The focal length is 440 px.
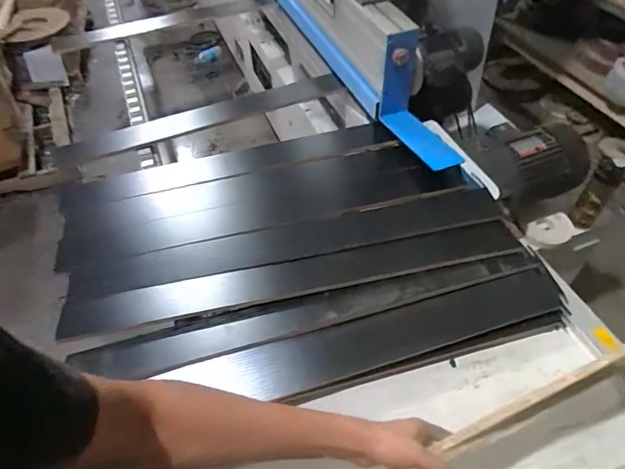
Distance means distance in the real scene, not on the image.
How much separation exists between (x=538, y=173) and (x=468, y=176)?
294mm

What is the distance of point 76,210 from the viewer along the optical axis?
39.78 inches

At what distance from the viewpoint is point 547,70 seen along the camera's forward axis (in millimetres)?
2356

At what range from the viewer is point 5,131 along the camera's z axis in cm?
202.3

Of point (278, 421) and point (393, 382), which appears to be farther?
point (393, 382)

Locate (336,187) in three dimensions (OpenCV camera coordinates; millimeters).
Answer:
(56, -108, 1012)

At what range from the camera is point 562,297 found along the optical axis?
33.62 inches

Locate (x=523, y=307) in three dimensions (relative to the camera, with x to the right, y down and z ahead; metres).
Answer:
(0.380, 0.131, 0.798)

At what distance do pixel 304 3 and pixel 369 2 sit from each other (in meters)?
0.406

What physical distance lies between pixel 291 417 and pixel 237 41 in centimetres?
261.7

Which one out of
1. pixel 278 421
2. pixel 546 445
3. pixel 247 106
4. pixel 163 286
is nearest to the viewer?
pixel 278 421

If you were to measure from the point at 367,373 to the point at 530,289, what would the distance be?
344mm

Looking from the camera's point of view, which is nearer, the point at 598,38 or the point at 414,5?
the point at 414,5

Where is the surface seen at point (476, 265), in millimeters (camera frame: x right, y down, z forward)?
(321, 60, 869)

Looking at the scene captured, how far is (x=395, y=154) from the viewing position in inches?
41.73

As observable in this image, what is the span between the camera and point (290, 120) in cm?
195.4

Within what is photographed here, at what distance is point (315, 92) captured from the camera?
1.253m

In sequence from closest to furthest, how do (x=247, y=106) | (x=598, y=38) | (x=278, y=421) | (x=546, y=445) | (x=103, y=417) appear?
(x=103, y=417) < (x=278, y=421) < (x=546, y=445) < (x=247, y=106) < (x=598, y=38)

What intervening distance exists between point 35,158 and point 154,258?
1.906 metres

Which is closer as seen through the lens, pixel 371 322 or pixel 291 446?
pixel 291 446

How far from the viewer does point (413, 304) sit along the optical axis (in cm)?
82.3

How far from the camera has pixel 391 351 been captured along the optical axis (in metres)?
0.772

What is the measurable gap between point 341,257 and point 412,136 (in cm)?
41.7
